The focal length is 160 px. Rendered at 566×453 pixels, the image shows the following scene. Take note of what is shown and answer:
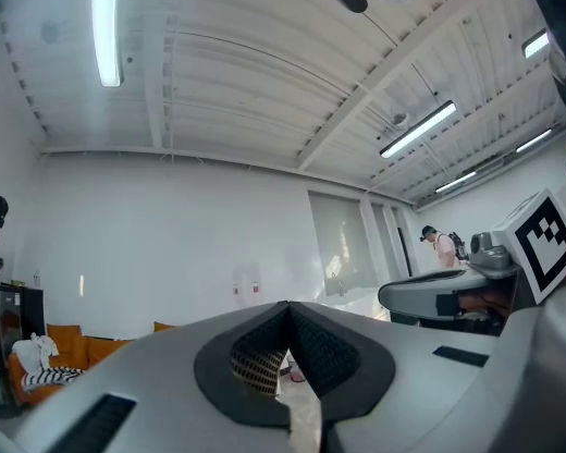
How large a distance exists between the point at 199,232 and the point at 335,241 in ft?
7.579

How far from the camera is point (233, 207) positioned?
7.032ft

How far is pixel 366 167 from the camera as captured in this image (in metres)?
3.102

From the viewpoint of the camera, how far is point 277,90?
4.924 feet

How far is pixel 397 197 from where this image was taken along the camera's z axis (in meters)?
4.299

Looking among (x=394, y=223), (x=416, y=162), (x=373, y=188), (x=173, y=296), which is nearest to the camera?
(x=173, y=296)

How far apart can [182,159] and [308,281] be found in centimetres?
250.1

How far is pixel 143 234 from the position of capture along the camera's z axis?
1531 mm

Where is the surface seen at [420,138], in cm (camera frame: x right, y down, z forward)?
(236.6, -151.0, 211.8)

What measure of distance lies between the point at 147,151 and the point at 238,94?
4.539ft

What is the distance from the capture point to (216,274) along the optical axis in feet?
5.799

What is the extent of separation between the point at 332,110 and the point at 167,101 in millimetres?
1980

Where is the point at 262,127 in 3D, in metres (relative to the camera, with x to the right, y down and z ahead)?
(-0.272, -1.314, 1.987)

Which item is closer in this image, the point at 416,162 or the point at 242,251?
the point at 242,251

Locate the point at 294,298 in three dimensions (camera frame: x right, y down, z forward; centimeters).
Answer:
(15.0, 96.6, 208.1)

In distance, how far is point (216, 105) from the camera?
1.547 metres

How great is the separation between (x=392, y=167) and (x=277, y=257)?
316.4 cm

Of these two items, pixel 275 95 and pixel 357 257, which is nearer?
pixel 275 95

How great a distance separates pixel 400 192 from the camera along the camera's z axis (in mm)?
4329

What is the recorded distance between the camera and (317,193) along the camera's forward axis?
10.539 ft

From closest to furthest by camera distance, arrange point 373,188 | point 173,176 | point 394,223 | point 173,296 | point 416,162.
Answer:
1. point 173,296
2. point 173,176
3. point 416,162
4. point 373,188
5. point 394,223

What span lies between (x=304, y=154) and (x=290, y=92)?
3.369 ft

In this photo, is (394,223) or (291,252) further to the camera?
(394,223)
